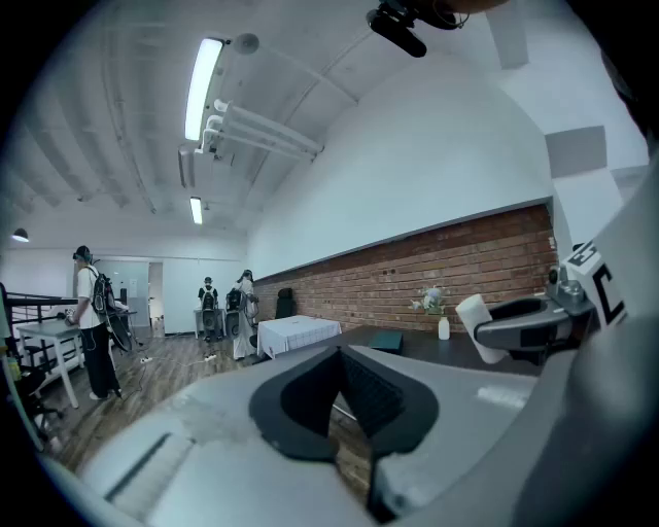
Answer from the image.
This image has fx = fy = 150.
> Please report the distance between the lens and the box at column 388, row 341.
69.1 centimeters, roughly.
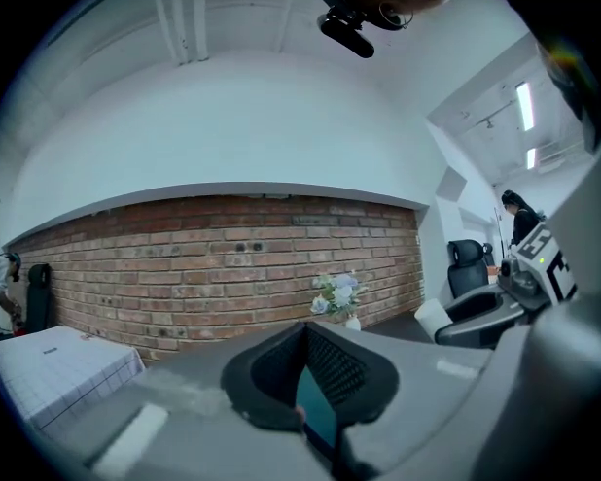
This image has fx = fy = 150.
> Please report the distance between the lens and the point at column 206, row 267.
52.0 centimeters, roughly.
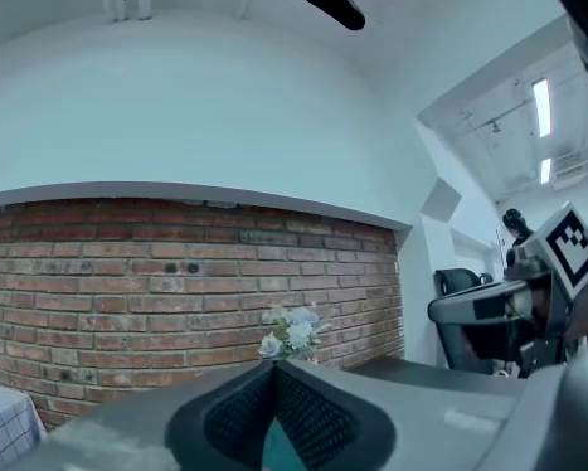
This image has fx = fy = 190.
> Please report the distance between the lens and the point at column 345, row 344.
71.7 centimeters, roughly.
